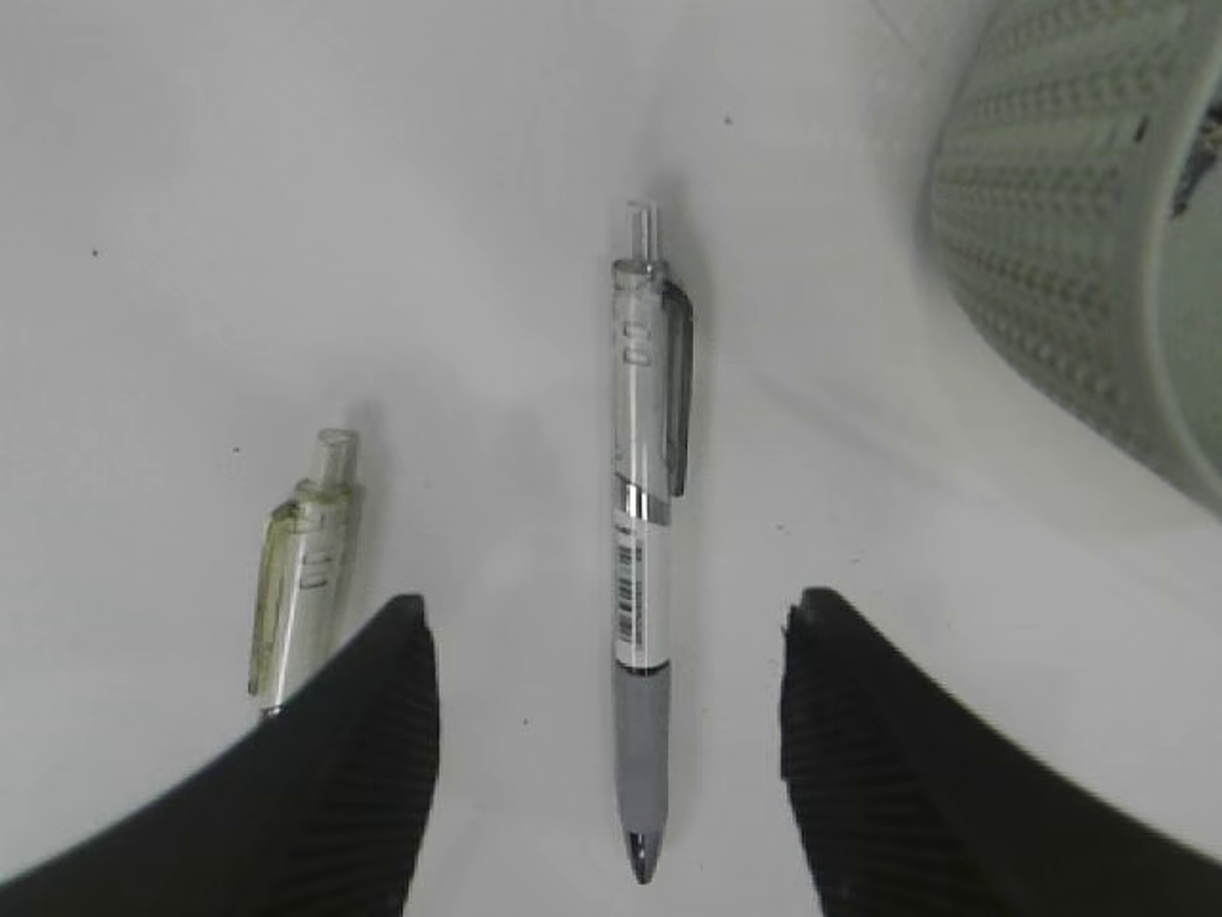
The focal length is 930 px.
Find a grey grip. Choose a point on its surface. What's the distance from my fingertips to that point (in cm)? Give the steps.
Where the fingertips would meet: at (606, 619), depth ≈ 12.1 cm
Grey grip: at (642, 747), depth ≈ 20.0 cm
Forward = object depth − fingertip depth = 20.0 − 12.1 = 7.9 cm
Right of the fingertips ≈ 0.7 cm
Down from the fingertips ≈ 4.4 cm
Total distance = √(forward² + right² + down²) = √(7.9² + 0.7² + 4.4²) = 9.1 cm
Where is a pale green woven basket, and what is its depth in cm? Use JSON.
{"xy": [1070, 230], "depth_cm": 10.9}
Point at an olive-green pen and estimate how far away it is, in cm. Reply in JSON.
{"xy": [302, 575], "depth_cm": 18.4}
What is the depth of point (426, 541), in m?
0.20
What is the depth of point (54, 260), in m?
0.17
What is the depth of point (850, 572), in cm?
20.4
